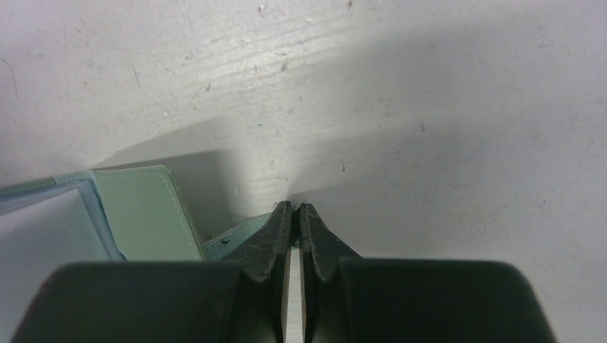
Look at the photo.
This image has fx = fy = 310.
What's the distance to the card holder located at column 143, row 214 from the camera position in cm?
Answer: 16
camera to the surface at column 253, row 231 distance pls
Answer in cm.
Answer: 16
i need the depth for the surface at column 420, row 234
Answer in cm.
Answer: 15
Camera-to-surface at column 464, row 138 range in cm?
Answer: 13
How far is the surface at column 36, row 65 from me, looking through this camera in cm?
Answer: 15
